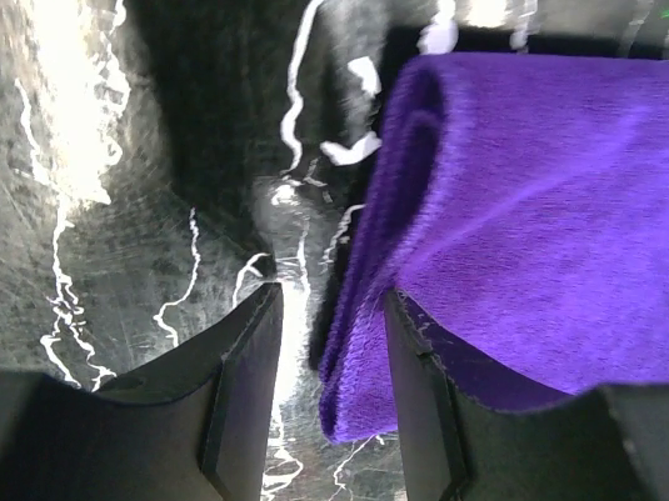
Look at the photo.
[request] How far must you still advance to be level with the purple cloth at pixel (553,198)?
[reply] approx. 0.7 in
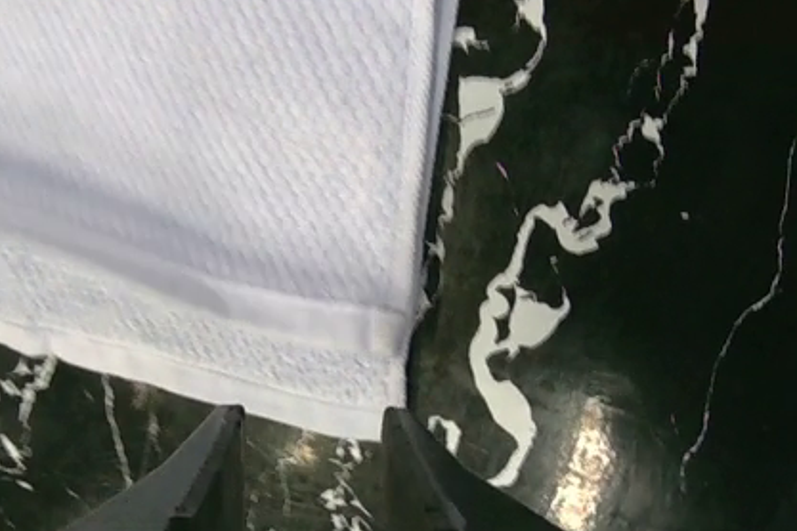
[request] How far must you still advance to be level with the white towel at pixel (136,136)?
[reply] approx. 5.4 in
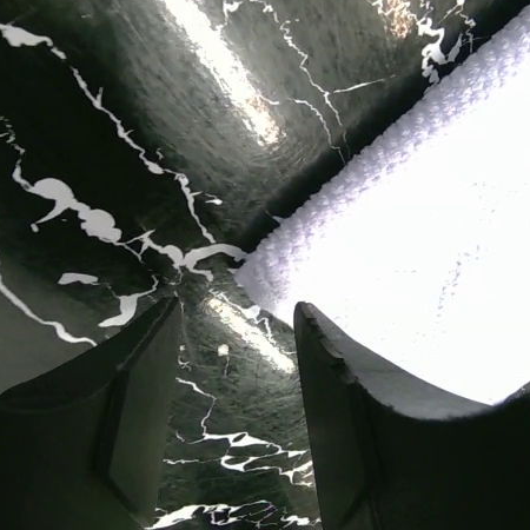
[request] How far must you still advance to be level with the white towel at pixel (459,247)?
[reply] approx. 1.7 in
